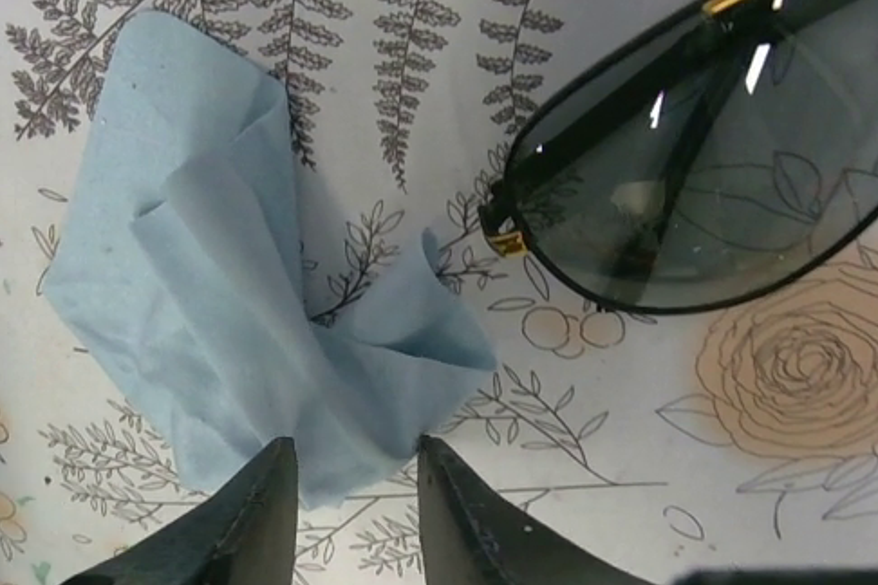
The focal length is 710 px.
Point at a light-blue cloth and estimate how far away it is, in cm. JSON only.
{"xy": [176, 277], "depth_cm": 14.9}
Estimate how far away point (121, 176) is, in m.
0.147
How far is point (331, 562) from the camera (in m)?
0.185
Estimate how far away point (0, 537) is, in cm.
21.8
